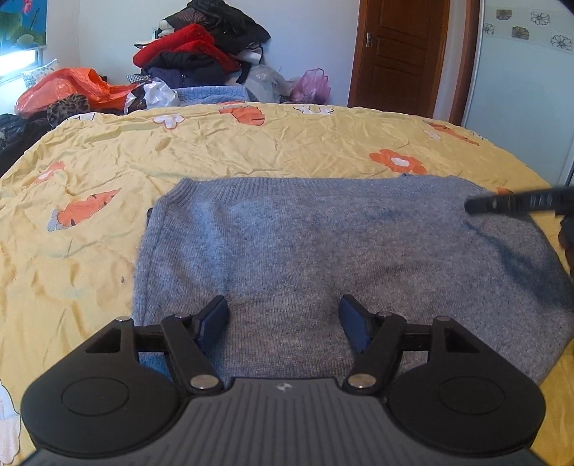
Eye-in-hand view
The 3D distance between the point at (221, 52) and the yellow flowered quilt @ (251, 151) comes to one hundred fifty-six centimetres.
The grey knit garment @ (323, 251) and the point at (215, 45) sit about one hundred eighty-six centimetres from each other.
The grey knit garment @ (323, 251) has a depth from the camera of seventeen centimetres.
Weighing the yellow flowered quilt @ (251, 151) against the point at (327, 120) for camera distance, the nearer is the yellow flowered quilt @ (251, 151).
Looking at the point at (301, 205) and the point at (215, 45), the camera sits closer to the point at (301, 205).
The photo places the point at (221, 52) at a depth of one hundred forty-two centimetres.
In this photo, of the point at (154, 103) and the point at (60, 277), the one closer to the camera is the point at (60, 277).
